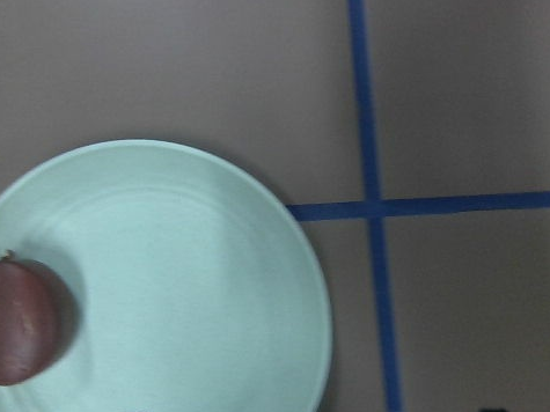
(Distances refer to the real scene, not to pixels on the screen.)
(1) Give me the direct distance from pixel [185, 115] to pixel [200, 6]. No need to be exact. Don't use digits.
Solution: Six centimetres
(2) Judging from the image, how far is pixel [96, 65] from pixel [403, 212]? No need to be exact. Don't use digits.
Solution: Nineteen centimetres
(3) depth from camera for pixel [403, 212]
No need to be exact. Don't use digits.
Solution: Thirty centimetres
